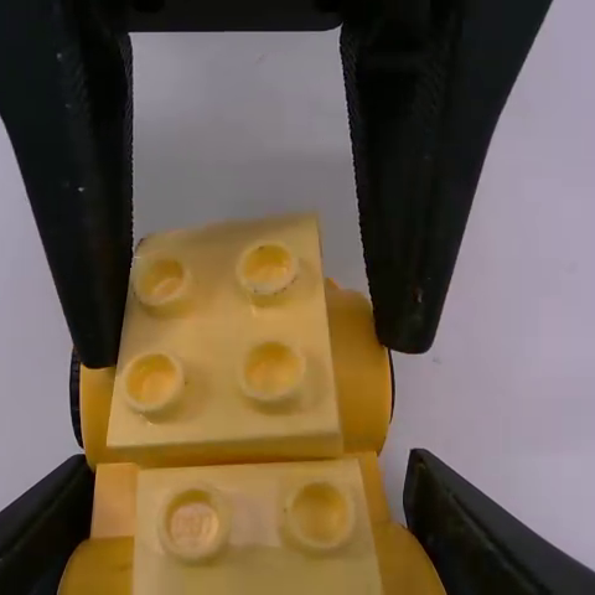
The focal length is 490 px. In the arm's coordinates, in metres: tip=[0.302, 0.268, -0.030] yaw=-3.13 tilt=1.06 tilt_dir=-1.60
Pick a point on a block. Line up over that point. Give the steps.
Block: at (226, 381)
Spot straight below the gripper: (249, 481)
Offset right in the picture ≈ -0.005 m
Offset up in the picture ≈ 0.006 m
Picture right, in the arm's axes = (cos(yaw), sin(yaw)) = (cos(-3.13), sin(-3.13)) = (-1.000, -0.012)
Picture up, in the arm's axes = (-sin(yaw), cos(yaw)) = (0.012, -1.000)
Move = offset right × picture right + offset up × picture up = -0.005 × (-1.000, -0.012) + 0.006 × (0.012, -1.000) = (0.005, -0.006) m
Goal = tip + move = (0.302, 0.268) + (0.005, -0.006) = (0.307, 0.262) m
Length of the move = √(0.005² + (-0.006)²) = 0.008 m
Already lined up (within 0.02 m)? 0.008 < 0.02, so yes
